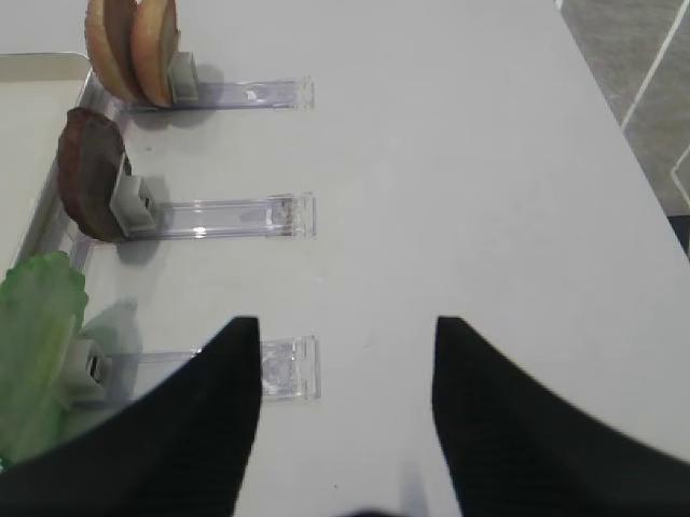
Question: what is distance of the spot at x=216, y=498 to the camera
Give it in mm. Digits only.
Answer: 85

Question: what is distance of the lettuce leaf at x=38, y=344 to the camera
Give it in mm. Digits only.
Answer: 275

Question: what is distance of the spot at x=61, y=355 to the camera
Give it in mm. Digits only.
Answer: 290

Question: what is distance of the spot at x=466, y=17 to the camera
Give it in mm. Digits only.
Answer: 593

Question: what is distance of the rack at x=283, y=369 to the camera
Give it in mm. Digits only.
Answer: 336

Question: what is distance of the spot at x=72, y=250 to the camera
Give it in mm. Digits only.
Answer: 388

